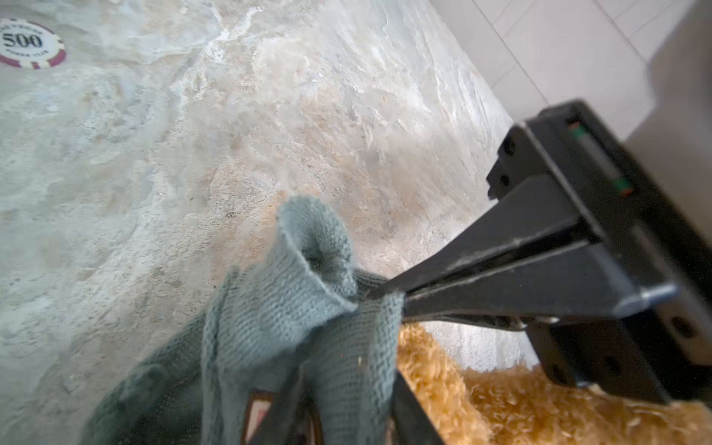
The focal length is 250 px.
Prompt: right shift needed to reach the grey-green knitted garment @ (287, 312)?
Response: nope

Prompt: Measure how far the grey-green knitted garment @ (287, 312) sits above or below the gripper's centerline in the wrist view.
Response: 0.023 m up

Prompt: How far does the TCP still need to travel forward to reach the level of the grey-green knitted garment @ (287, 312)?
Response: 0.010 m

